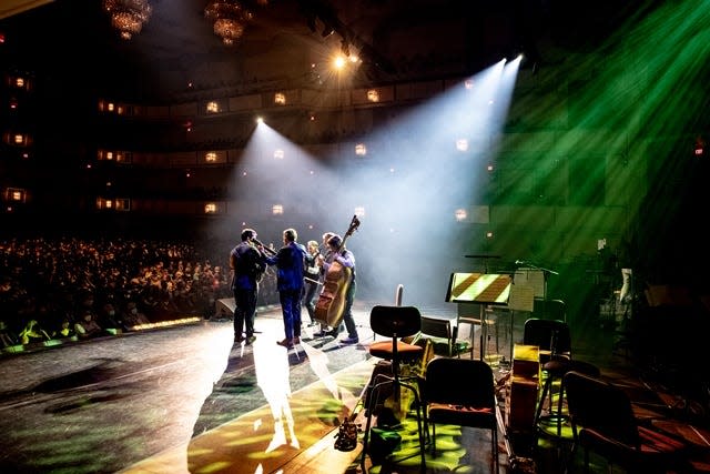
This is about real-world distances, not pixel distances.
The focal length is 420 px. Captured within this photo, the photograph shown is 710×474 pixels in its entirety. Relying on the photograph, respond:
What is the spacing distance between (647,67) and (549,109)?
17.3 feet

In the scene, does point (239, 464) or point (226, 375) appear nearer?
point (239, 464)

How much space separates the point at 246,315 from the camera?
717cm

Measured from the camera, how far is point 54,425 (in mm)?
3980

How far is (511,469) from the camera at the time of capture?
10.4 ft

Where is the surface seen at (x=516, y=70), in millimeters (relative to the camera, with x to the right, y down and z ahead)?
(6375, -6573, 16734)

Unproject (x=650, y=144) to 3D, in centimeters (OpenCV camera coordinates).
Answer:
(768, -239, 1100)

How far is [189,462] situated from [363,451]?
1.35 metres

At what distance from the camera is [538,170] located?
16.1 m

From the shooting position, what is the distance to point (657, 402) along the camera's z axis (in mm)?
4809

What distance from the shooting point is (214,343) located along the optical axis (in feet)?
23.9

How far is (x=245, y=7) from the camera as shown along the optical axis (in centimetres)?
786

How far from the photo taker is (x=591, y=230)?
14.8 metres

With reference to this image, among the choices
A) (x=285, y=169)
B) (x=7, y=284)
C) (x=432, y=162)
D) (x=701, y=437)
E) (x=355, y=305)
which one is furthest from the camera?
(x=285, y=169)

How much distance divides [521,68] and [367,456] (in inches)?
644

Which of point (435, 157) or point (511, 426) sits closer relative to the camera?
point (511, 426)

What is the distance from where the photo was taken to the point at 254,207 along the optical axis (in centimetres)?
2189

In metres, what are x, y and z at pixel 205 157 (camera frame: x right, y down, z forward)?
(-8.23, -4.41, 23.38)

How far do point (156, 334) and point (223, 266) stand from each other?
5363 mm

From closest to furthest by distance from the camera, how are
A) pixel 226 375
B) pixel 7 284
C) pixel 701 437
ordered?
pixel 701 437, pixel 226 375, pixel 7 284

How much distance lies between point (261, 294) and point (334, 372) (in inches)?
255

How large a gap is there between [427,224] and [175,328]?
11.6 meters

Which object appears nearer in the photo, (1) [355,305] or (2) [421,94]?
(1) [355,305]
